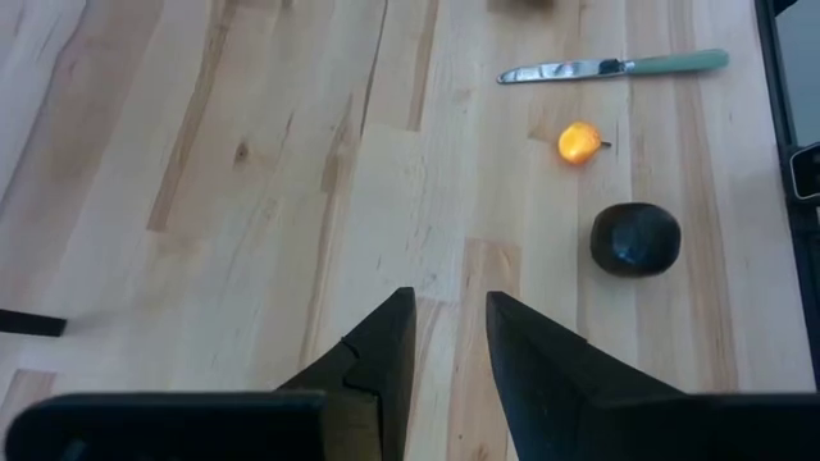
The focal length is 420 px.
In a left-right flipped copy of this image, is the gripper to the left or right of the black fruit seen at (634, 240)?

right

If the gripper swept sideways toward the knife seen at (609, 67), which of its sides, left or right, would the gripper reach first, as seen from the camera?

left

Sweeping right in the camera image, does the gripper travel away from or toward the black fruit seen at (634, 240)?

toward

